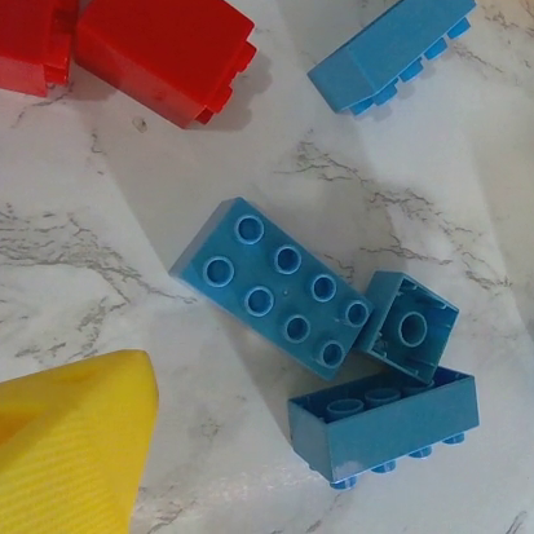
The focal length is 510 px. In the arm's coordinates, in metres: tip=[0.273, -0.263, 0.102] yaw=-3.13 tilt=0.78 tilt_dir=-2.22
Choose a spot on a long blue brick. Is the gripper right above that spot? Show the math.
Long blue brick: pixel (352, 429)
Going straight down, the gripper lands at: (211, 323)
Error right in the picture ≈ 0.038 m
Error up in the picture ≈ -0.032 m
Picture right, in the arm's axes = (cos(yaw), sin(yaw)) = (cos(-3.13), sin(-3.13)) = (-1.000, -0.012)
Picture up, in the arm's axes = (-sin(yaw), cos(yaw)) = (0.012, -1.000)
Move = error right · picture right + error up · picture up = 0.038 · (-1.000, -0.012) + (-0.032) · (0.012, -1.000) = (-0.038, 0.032) m
Target = tip + move = (0.273, -0.263) + (-0.038, 0.032) = (0.235, -0.231) m
Distance to move = √((-0.038)² + 0.032²) = 0.050 m
Lined up (within 0.02 m)? 0.050 ≥ 0.02, so no
